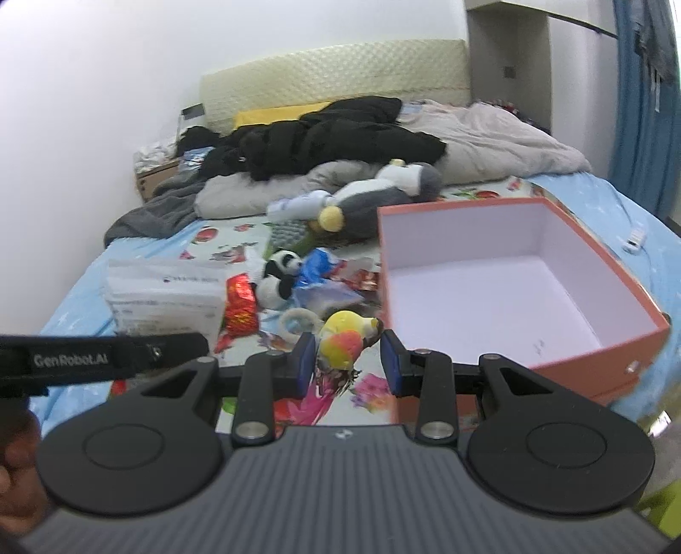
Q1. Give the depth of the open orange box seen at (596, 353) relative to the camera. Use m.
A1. 0.205 m

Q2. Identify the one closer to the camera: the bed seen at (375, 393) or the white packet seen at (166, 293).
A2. the white packet

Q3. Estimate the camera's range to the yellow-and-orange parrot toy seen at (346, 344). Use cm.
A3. 13.1 cm

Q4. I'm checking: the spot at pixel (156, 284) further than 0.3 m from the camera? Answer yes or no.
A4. no

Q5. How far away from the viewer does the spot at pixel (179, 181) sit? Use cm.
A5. 110.0 cm

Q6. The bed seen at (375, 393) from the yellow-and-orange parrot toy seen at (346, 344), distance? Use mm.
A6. 258 mm

